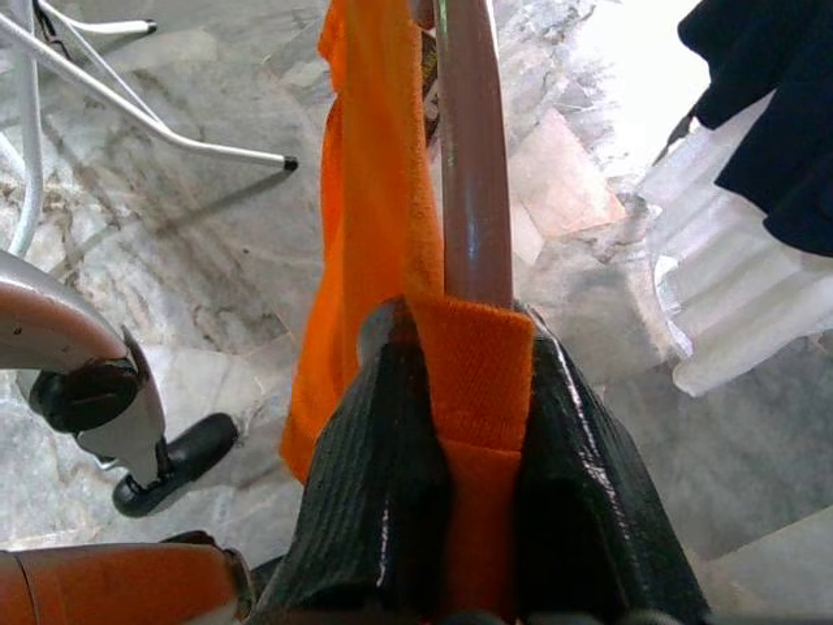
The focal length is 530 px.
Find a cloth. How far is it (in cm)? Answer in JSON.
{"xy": [742, 293], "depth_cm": 77.4}
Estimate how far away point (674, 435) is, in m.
0.892
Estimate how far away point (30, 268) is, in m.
0.398
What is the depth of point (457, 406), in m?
0.060
